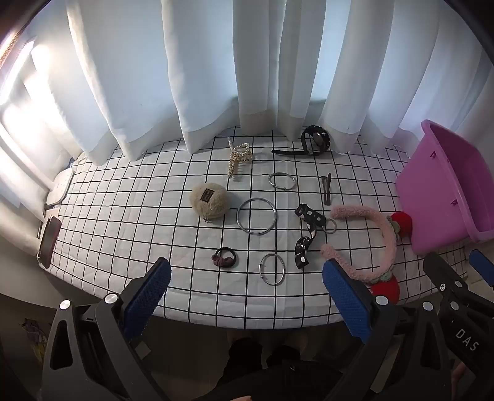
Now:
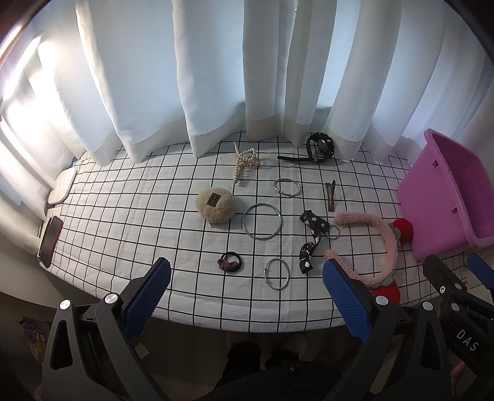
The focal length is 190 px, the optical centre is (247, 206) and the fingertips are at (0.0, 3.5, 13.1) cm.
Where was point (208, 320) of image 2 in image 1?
[204, 316]
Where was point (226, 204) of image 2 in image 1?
[219, 199]
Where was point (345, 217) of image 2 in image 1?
[342, 211]
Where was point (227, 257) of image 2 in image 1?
[221, 252]
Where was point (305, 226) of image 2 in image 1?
[300, 220]
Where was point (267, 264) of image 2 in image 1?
[262, 260]
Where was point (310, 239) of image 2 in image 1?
[305, 233]
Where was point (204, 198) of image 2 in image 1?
[197, 194]
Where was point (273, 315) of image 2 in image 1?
[269, 311]
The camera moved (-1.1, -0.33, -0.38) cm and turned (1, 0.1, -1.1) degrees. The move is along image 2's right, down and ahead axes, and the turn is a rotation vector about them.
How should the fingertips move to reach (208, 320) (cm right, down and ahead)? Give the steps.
Match in image 1: (204, 316)
Lens distortion: too large to triangulate
Depth by eye ≈ 26.8 cm
Right of the camera ≈ -6.3 cm
Down from the camera ≈ 18.7 cm
Offset = (right, down, depth) - fingertips = (-6.3, 18.7, 26.8) - (0.0, 3.5, 13.1) = (-6.3, 15.2, 13.7) cm
Is that point where the fingertips would close? no
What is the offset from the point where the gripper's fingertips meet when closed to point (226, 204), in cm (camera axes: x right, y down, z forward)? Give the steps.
Match in image 1: (219, 199)
Lens distortion: small
Corrected for the turn = (219, 199) rotated by (-1, -0.1, 1.1) degrees = (219, 202)
Parallax in x = 219 - 226 = -7 px, too small to triangulate
Depth by eye ≈ 32.4 cm
Right of the camera = (x - centre x) * depth / focal length = (226 - 247) * 32.4 / 190 = -3.6 cm
Down from the camera = (y - centre y) * depth / focal length = (204 - 206) * 32.4 / 190 = -0.3 cm
Offset = (right, down, depth) - fingertips = (-3.6, -0.3, 32.4) - (0.0, 3.5, 13.1) = (-3.6, -3.8, 19.3) cm
Is that point where the fingertips would close? no
